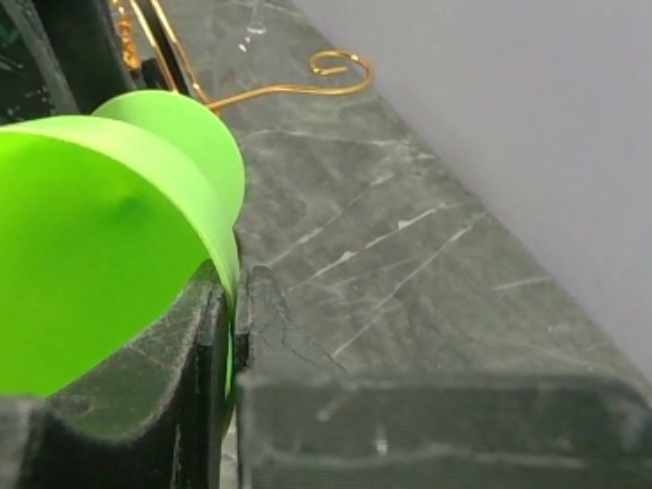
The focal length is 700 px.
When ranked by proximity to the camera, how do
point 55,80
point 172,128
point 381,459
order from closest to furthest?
1. point 381,459
2. point 55,80
3. point 172,128

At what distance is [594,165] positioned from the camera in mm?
620

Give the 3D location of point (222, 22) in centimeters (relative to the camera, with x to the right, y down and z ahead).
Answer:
(-13.1, -28.0, 85.4)

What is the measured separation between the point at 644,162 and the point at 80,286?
51.2cm

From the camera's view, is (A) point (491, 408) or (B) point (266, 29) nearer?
(A) point (491, 408)

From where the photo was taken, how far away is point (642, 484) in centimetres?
3.4

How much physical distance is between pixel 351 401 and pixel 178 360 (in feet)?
0.191

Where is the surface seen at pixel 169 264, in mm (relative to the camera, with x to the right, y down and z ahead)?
(-44, 6, 194)

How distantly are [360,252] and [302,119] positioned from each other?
0.181m

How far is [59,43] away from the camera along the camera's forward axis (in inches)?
11.10

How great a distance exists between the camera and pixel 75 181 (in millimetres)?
180

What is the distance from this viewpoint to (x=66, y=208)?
182 millimetres

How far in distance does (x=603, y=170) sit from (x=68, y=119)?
0.553 metres

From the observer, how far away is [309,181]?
74.5cm

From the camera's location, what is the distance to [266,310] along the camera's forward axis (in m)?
0.112

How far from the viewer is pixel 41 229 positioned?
0.178 m

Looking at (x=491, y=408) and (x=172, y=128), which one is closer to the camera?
(x=491, y=408)

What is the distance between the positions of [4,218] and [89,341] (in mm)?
39

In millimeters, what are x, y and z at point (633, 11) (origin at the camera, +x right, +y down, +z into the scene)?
(227, -173, 522)

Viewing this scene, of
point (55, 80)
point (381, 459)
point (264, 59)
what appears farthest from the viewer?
point (264, 59)

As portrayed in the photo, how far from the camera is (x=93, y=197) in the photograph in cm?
18.6

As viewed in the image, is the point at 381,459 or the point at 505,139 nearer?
the point at 381,459

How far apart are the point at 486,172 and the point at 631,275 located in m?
0.175
